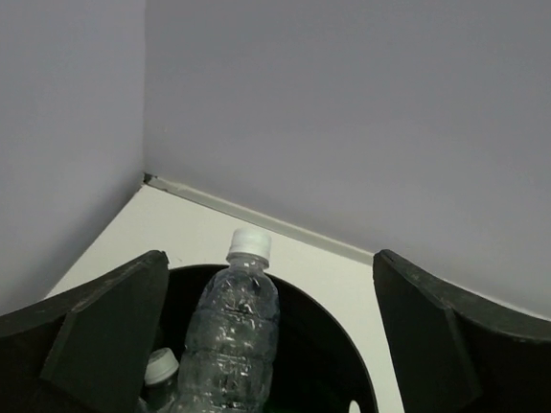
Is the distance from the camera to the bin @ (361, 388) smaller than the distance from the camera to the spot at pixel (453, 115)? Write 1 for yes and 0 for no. 1
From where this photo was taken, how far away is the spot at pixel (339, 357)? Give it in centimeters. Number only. 27.8
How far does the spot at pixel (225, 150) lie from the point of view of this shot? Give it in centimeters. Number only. 67.0
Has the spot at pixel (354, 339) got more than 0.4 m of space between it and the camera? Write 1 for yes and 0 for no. 1
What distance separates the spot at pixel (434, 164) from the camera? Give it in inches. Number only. 23.0
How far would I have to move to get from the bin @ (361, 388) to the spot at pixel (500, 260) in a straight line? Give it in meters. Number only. 0.539
